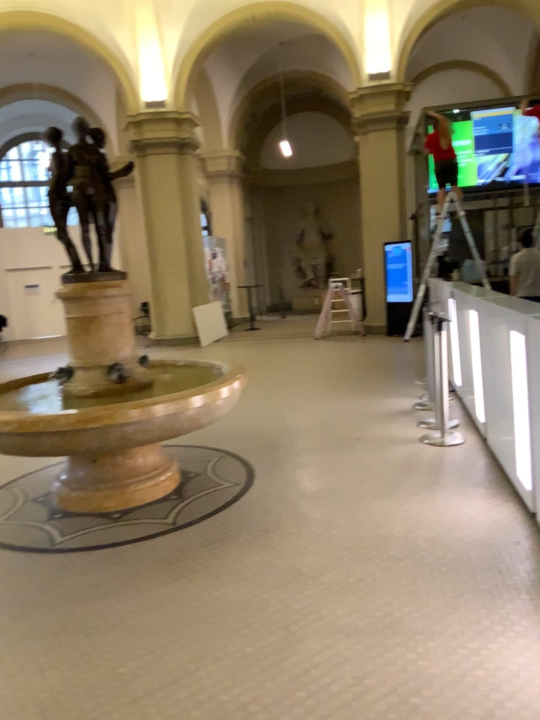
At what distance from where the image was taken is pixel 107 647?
2.46 meters

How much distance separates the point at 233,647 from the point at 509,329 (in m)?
2.28

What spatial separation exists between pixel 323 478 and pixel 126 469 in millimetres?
1375

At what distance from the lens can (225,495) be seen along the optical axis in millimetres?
4000

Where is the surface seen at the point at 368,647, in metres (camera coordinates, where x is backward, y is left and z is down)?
(-2.34, -0.38, 1.14)

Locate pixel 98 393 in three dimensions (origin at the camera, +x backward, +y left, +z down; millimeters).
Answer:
(-4047, 1174, 244)

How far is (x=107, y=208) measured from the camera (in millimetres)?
4098

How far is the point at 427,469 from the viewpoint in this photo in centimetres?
420

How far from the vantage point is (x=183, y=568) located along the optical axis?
3.07 meters

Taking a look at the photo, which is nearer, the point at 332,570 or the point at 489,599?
the point at 489,599

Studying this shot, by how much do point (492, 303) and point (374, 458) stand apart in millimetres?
1434

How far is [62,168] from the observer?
4.00 meters

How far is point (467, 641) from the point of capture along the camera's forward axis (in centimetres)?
233

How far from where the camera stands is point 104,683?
2246 mm

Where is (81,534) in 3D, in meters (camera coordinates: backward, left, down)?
(-3.56, 1.13, 1.06)

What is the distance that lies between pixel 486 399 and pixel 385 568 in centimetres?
162

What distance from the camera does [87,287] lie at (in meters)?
3.96

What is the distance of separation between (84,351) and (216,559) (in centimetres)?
172

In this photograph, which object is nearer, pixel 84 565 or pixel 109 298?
pixel 84 565

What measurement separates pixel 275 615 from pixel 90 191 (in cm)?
295

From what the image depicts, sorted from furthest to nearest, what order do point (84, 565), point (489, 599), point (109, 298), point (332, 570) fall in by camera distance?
point (109, 298) > point (84, 565) > point (332, 570) > point (489, 599)

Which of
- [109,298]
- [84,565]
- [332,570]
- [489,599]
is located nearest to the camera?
[489,599]
